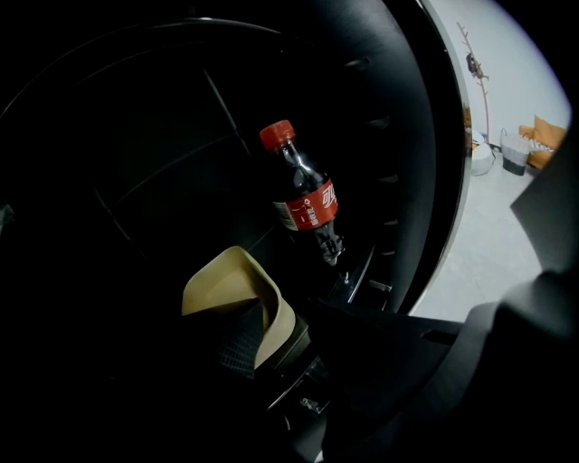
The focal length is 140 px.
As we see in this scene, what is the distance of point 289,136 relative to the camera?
0.299ft

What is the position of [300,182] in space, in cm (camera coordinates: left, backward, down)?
(-0.9, -10.2, -3.9)

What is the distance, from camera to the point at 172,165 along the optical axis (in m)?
0.154

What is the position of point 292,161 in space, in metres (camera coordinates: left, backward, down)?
(-0.003, -0.099, -0.055)

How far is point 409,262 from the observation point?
7.62 inches

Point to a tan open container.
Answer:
[236,290]

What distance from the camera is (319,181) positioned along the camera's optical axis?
104 mm

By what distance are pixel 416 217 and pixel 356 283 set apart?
126mm

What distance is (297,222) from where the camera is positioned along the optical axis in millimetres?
115

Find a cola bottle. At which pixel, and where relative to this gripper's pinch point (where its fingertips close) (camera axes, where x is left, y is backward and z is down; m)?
(308, 193), offset (-0.007, 0.006, -0.083)

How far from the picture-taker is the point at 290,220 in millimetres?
117

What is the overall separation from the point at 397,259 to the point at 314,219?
0.208m

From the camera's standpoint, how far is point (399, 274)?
0.223m

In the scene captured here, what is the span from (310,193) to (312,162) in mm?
27

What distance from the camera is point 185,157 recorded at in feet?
0.540
